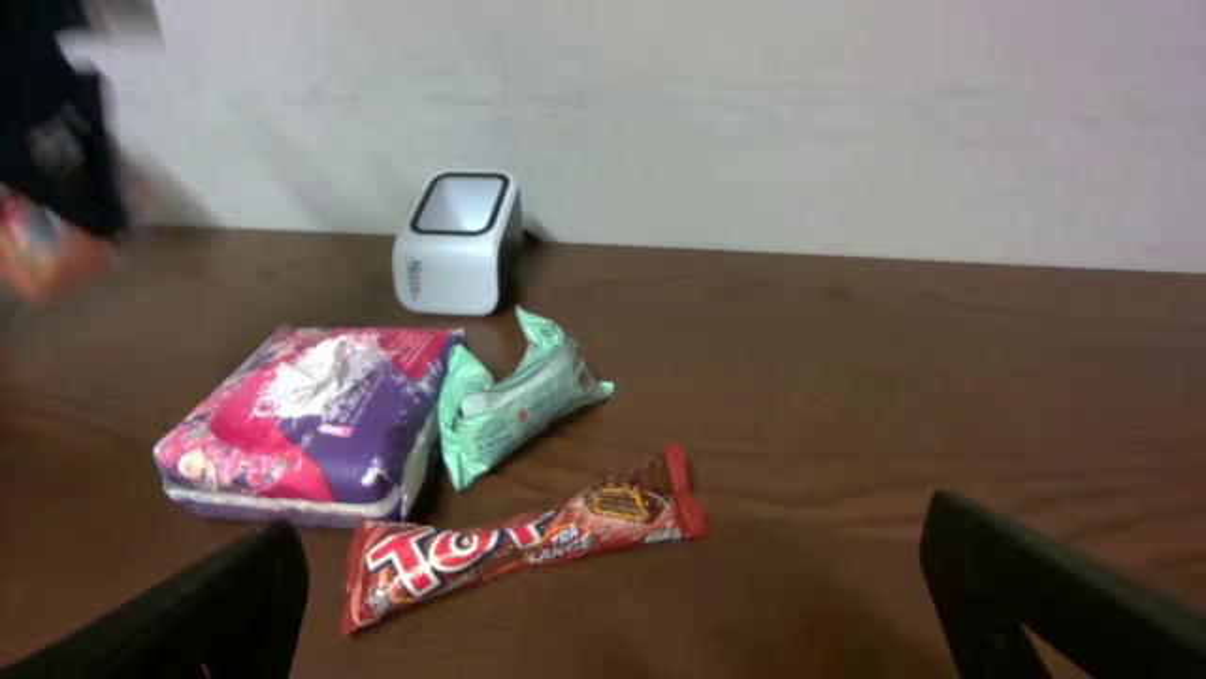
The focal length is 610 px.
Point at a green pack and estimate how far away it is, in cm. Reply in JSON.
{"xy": [496, 414], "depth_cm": 32.8}
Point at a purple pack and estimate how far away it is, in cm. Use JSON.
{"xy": [304, 442], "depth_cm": 28.8}
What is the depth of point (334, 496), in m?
0.285
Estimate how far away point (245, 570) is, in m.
0.080
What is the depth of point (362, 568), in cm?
26.8
